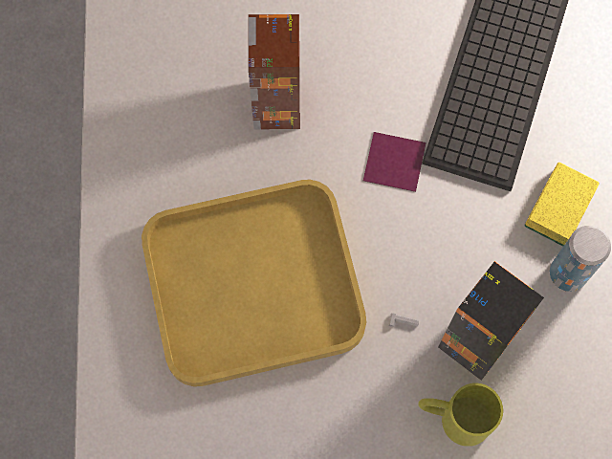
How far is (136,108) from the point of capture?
1.70 metres

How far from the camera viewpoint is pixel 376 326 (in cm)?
159.8

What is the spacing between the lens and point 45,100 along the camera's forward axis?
2.73 m

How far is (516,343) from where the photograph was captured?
5.220ft

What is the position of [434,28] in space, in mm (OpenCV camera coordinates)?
(189, -295, 1738)

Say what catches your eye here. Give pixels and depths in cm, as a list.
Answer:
- sponge [561,204]: 162.2 cm
- box [489,319]: 138.2 cm

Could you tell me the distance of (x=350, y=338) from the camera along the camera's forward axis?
159.0cm

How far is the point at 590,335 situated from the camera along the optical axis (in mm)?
1595

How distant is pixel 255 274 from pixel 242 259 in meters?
0.03

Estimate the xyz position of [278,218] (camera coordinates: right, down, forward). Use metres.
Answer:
(-0.038, -0.015, 1.642)

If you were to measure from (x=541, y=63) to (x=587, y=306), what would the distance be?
1.179ft

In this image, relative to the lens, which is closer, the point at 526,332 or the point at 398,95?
the point at 526,332

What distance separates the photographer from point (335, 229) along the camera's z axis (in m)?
1.64

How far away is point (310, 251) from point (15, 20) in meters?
1.45

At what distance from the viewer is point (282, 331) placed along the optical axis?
1592mm

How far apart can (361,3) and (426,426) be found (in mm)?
628
